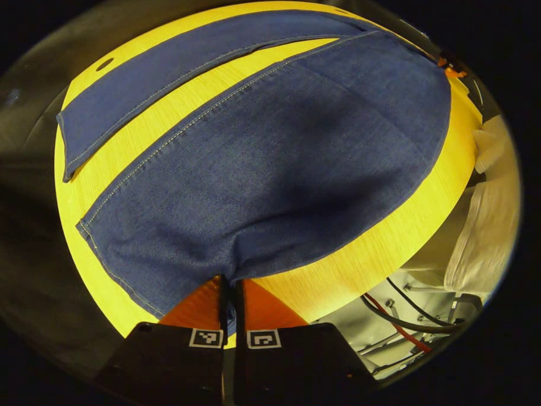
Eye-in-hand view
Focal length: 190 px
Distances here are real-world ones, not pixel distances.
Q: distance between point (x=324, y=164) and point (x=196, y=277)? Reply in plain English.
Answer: The vector from point (x=324, y=164) to point (x=196, y=277) has a length of 12.9 cm.
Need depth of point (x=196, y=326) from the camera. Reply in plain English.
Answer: Looking through the camera, point (x=196, y=326) is about 6.8 cm away.
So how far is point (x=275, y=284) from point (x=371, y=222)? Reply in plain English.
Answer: Between point (x=275, y=284) and point (x=371, y=222), the distance is 8.4 cm.
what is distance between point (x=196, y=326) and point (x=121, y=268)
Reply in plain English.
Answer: A string stretched from point (x=196, y=326) to point (x=121, y=268) would measure 11.2 cm.
